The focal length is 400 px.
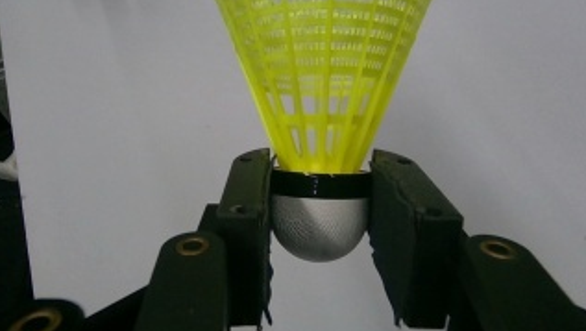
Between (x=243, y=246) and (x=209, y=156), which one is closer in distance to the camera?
(x=243, y=246)

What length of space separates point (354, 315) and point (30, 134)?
25.1 cm

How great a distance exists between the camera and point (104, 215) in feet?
0.821

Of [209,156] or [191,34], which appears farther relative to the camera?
[191,34]

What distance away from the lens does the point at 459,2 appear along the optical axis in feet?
0.988

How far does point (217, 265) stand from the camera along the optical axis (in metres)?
0.062

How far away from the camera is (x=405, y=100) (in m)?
0.266

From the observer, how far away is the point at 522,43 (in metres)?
0.281

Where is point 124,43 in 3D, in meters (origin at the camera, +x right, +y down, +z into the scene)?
(-0.133, -0.096, 0.309)

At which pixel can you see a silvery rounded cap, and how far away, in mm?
(318, 224), 87 mm

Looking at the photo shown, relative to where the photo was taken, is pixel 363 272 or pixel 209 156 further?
pixel 209 156

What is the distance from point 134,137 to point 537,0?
1.012 feet

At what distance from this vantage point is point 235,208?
2.96 inches

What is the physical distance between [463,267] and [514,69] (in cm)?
25.0

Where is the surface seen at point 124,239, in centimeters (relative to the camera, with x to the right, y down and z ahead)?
(-10.2, 4.5, 24.3)

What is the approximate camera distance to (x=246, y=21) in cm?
7.5

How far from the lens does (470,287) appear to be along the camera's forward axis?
65 millimetres

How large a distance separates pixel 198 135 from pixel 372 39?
20.9cm
